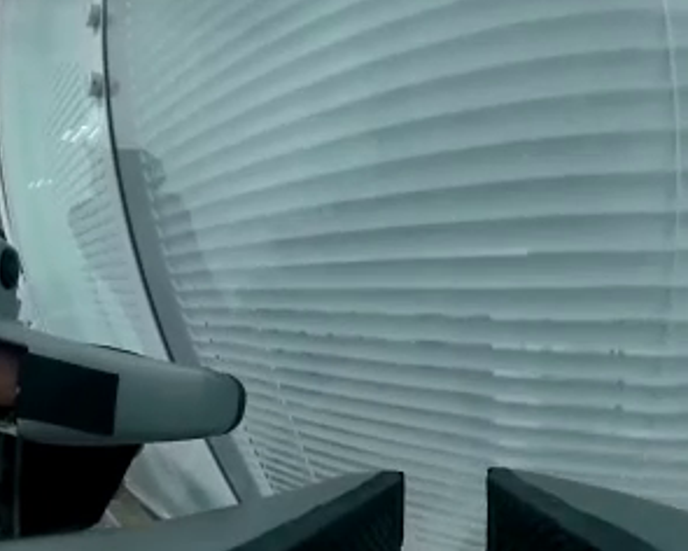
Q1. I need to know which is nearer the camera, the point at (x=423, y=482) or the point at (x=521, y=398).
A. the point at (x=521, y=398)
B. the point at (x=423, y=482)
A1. A

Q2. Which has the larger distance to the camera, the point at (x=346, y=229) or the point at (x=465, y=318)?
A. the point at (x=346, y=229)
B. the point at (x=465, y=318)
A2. A

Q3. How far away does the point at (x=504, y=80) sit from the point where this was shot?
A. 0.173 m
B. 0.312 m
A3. A

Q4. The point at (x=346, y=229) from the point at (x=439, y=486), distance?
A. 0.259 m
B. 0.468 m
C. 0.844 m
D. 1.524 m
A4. A

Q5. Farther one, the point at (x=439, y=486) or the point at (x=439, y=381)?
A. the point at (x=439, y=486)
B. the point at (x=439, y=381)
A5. A

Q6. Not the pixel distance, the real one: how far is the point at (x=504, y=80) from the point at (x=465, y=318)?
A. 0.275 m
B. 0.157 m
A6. B

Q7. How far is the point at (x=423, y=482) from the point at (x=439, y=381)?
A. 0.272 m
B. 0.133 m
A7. B

